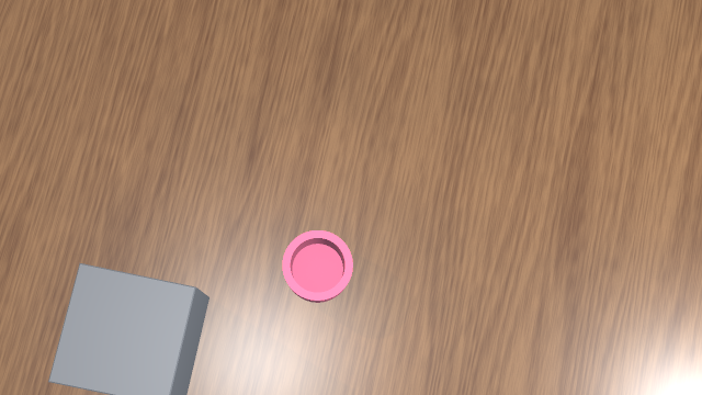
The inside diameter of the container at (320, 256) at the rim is 0.026 m.
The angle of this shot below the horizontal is 78°.
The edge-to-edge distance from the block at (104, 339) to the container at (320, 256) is 0.038 m.
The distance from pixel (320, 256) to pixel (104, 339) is 0.113 m.
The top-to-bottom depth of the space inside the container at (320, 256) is 0.016 m.
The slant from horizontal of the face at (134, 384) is 0°.
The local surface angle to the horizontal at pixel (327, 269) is 0°.
